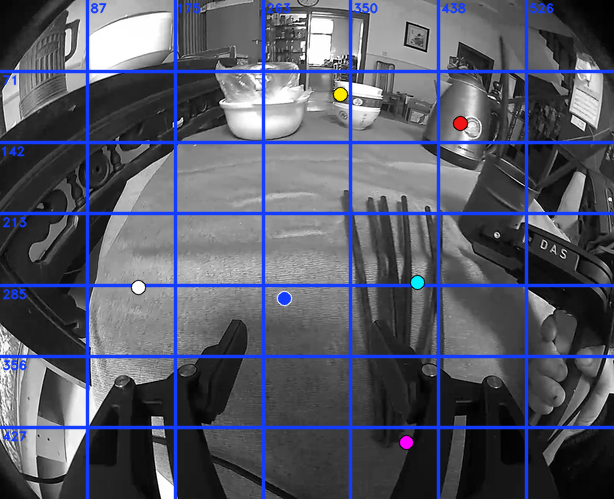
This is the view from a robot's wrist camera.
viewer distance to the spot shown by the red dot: 34.8 cm
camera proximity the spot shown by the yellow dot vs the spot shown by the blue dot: the spot shown by the blue dot
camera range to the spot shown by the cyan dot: 19.2 cm
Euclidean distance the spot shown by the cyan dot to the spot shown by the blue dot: 11.7 cm
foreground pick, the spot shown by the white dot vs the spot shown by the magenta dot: the spot shown by the magenta dot
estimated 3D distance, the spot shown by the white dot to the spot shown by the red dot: 59.4 cm
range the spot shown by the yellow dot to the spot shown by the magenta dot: 58.8 cm
